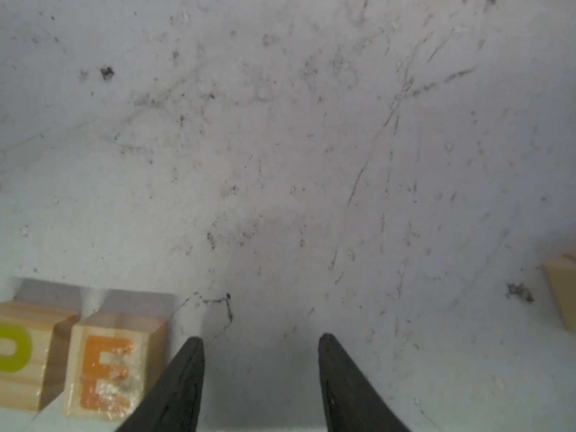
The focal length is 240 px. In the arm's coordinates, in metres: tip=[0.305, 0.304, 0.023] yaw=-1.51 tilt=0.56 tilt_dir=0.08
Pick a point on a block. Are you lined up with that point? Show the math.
Block: pixel (12, 372)
Where the gripper would land: (260, 342)
Offset right in the picture ≈ -0.088 m
Offset up in the picture ≈ -0.004 m
Picture right, in the arm's axes = (cos(yaw), sin(yaw)) = (cos(-1.51), sin(-1.51)) = (0.061, -0.998)
Picture up, in the arm's axes = (-sin(yaw), cos(yaw)) = (0.998, 0.061)
Move = offset right * picture right + offset up * picture up = -0.088 * (0.061, -0.998) + (-0.004) * (0.998, 0.061) = (-0.009, 0.088) m
Goal = tip + move = (0.305, 0.304) + (-0.009, 0.088) = (0.296, 0.392) m
Length of the move = sqrt((-0.009)^2 + 0.088^2) = 0.088 m
Lined up (within 0.02 m)? 0.088 >= 0.02, so no
